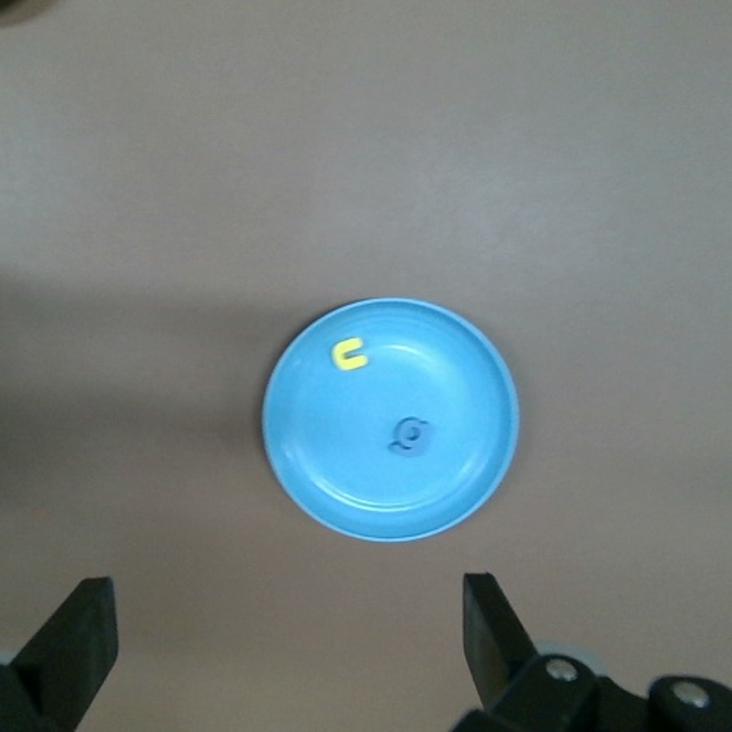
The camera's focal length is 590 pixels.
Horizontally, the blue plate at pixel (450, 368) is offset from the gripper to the right.
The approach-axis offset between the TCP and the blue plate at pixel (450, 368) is 30.9 cm.
